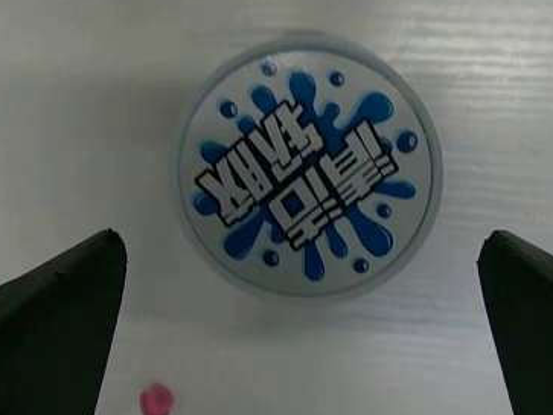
Q1. the depth at point [506, 299]? (in cm) Number only.
A1. 12.9

Q2. the depth at point [436, 66]? (in cm) Number only.
A2. 19.4

Q3. the depth at point [142, 122]? (in cm) Number only.
A3. 20.9

Q4. the depth at point [476, 31]? (in cm) Number only.
A4. 19.0

Q5. the depth at point [334, 45]? (in cm) Number only.
A5. 19.5

